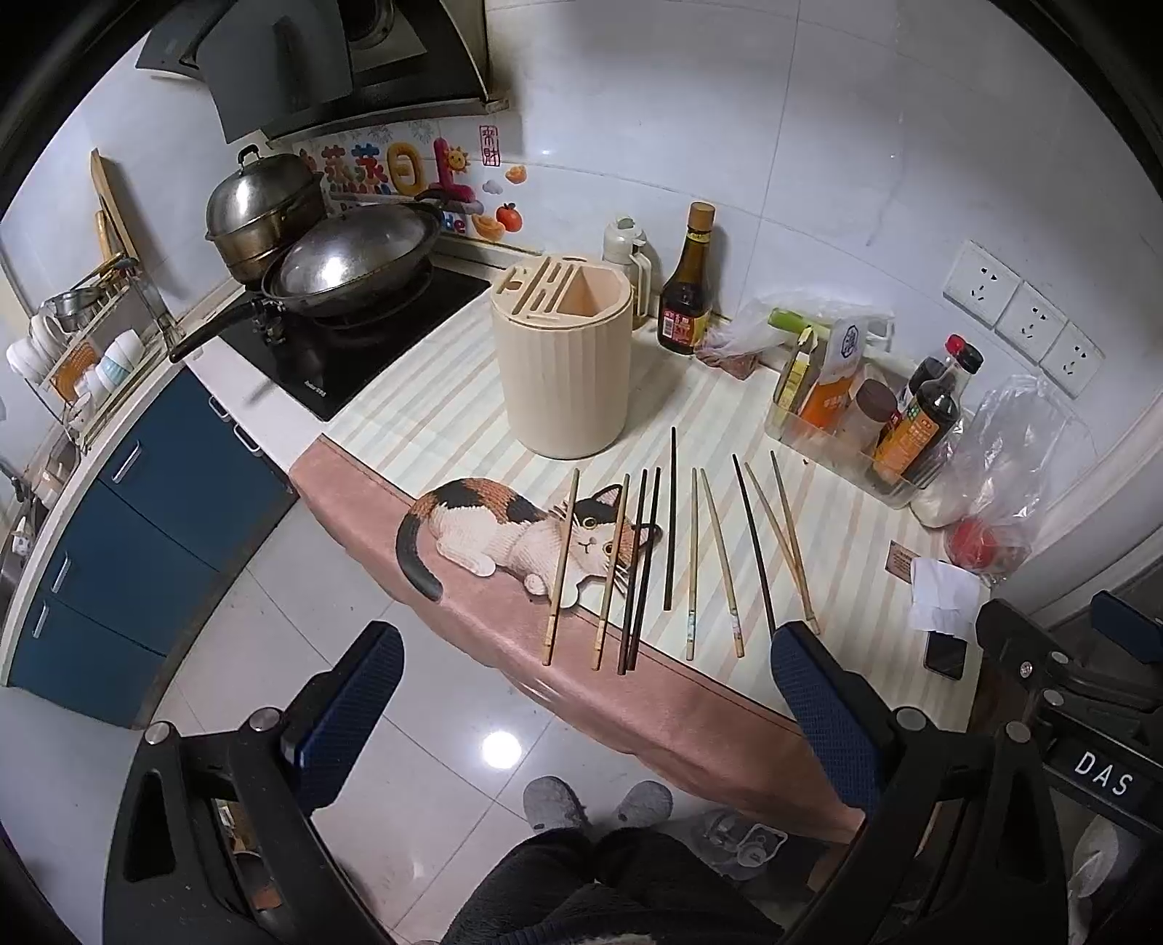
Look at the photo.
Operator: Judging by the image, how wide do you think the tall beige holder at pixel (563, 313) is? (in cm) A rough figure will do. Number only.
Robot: 14
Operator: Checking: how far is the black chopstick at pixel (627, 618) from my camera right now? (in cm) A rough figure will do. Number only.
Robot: 45
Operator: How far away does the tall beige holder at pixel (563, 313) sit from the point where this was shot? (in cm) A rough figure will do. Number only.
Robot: 42
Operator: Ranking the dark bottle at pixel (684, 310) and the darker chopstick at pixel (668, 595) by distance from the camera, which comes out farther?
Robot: dark bottle
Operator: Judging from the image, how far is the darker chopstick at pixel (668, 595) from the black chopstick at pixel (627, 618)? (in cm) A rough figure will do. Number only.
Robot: 5
